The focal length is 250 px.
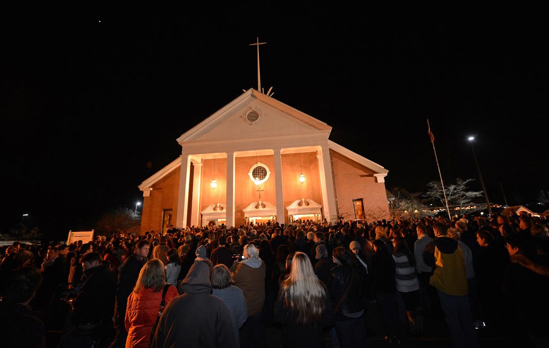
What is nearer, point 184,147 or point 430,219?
point 430,219

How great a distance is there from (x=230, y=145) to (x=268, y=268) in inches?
621

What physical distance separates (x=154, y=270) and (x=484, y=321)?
22.9 feet

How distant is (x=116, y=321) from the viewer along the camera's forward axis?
386 centimetres

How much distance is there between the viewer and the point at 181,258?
6326mm

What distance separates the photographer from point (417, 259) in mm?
5339

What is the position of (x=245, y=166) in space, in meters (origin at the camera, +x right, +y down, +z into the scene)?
(-2.76, -0.76, 23.52)

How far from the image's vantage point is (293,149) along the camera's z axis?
20.6 meters

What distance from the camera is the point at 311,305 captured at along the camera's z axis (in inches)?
110

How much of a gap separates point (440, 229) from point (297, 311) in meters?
3.50

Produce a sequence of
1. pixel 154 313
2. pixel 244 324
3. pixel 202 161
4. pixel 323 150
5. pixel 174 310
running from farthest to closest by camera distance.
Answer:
pixel 202 161, pixel 323 150, pixel 244 324, pixel 154 313, pixel 174 310

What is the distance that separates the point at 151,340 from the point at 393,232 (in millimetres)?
6680

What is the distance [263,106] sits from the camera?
2146 centimetres

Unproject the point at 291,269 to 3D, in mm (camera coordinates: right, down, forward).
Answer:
(209, 1152, 2995)

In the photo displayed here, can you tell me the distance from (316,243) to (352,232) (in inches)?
130

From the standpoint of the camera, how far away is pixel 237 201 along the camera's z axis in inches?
883

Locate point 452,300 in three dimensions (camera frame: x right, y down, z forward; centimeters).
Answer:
(299, 212, 419)

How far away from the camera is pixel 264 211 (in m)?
21.2

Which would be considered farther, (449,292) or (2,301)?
(449,292)

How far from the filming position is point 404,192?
1272 inches

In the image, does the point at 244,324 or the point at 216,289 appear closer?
the point at 216,289

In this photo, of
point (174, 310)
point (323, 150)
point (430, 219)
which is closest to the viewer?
point (174, 310)

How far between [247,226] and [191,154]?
8.97 metres
